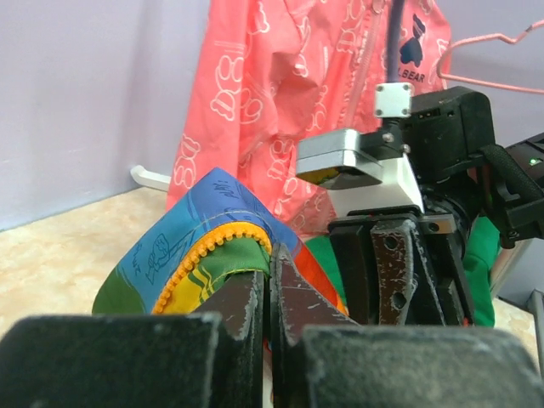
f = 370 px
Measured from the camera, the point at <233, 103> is 16.0 in away.
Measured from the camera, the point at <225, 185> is 5.9 in away.
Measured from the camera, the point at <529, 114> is 23.2 in away.
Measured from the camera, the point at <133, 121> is 27.3 in away.
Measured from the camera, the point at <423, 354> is 1.2 in away.
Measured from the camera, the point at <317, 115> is 20.2 in away.
